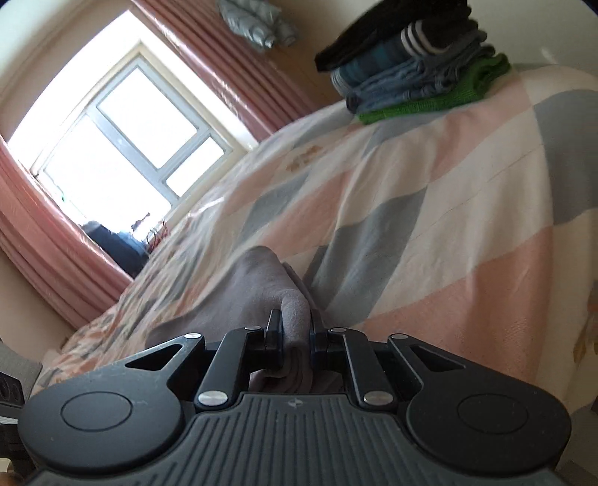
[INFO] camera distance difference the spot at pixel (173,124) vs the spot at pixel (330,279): 2.2 m
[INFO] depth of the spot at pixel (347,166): 0.4 m
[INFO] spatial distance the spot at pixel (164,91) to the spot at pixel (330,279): 3.0 m
